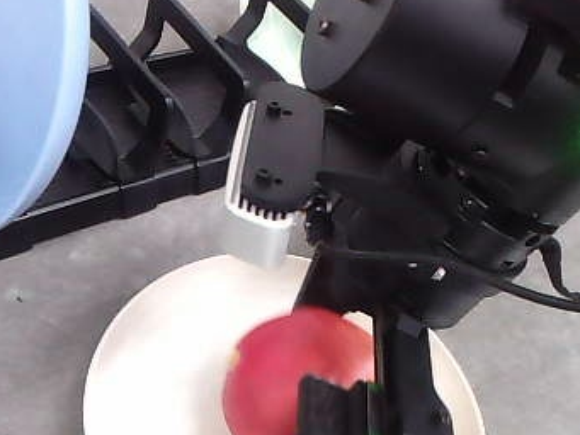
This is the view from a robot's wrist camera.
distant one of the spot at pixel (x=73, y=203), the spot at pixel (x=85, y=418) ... the spot at pixel (x=73, y=203)
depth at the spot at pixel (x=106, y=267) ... 0.440 meters
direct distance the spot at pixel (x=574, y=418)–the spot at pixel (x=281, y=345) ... 0.215 meters
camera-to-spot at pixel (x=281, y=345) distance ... 0.341 meters
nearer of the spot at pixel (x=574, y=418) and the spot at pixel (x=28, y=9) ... the spot at pixel (x=28, y=9)
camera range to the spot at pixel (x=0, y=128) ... 0.395 meters
